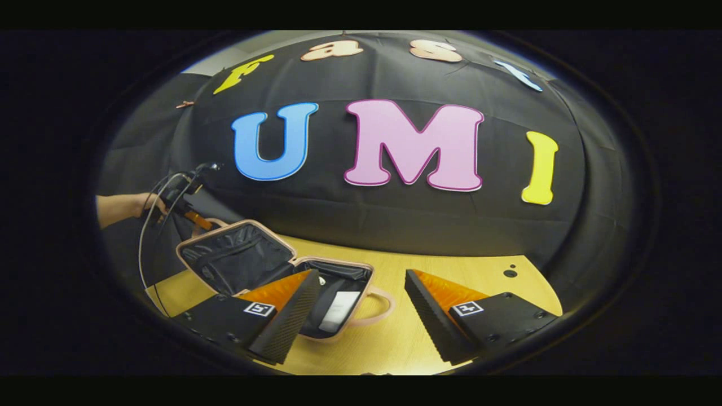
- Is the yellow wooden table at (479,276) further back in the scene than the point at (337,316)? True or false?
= True.
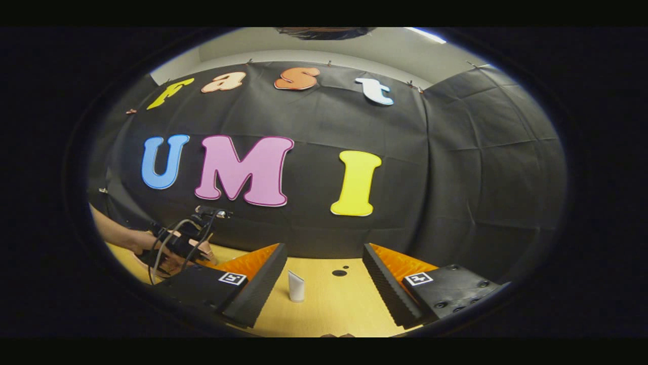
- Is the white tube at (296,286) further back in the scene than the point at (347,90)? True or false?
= False.
